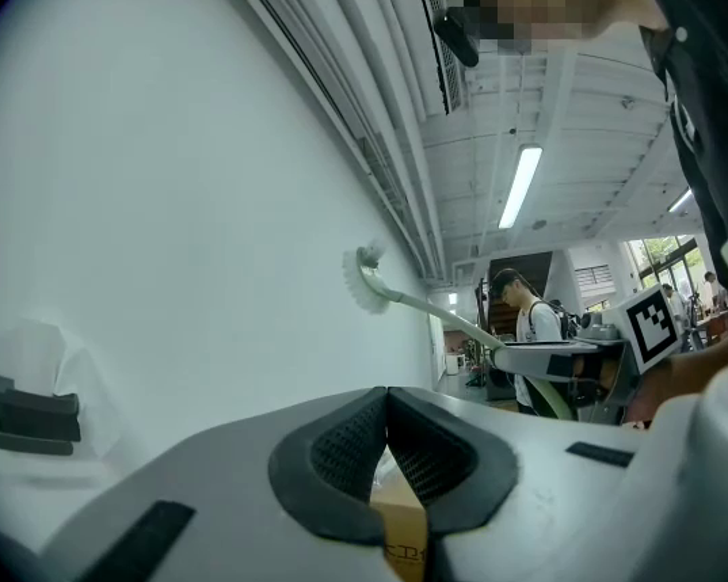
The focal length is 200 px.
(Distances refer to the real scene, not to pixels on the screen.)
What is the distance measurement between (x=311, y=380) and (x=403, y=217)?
207.5cm

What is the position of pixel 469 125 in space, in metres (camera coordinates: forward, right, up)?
(1.333, 0.891, 1.447)

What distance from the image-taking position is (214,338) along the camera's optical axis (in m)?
0.490

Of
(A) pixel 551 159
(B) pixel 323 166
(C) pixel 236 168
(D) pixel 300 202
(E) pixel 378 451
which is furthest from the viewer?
(A) pixel 551 159

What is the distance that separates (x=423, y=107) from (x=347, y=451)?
1675 millimetres

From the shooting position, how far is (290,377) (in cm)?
73.1

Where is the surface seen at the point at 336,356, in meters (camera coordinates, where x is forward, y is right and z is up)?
(1.030, -0.142, -0.334)

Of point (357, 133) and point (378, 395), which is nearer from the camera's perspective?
point (378, 395)

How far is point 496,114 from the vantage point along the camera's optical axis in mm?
1173

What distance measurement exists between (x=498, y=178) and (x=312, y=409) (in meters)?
2.707

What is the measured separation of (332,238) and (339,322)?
46.8 cm

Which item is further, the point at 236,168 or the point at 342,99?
the point at 342,99

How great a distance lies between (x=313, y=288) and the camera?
3.050ft

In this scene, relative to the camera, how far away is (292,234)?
2.710 ft

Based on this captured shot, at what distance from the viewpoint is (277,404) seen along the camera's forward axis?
64.5cm

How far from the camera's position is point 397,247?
2498 mm

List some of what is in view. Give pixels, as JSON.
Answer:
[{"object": "brush", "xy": [391, 295]}]

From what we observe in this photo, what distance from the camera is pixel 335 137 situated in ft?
4.001
